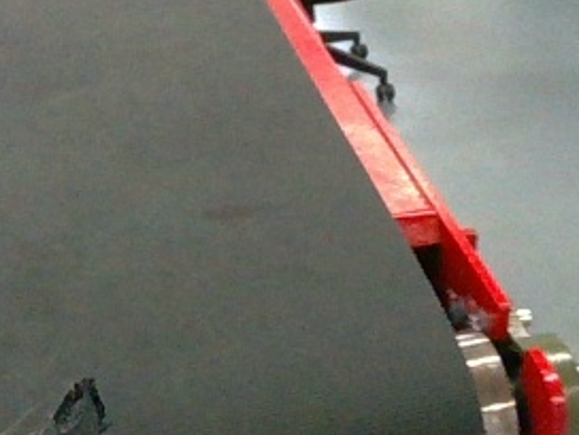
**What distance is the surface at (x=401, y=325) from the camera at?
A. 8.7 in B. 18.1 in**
B.

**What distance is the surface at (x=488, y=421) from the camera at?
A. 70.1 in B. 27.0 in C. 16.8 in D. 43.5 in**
C.

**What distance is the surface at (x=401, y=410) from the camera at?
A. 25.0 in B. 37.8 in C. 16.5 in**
C.

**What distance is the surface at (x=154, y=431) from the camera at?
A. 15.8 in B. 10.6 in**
A.

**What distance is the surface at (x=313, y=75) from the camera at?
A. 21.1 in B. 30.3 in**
B.

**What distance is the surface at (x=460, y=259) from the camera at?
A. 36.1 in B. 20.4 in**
B.

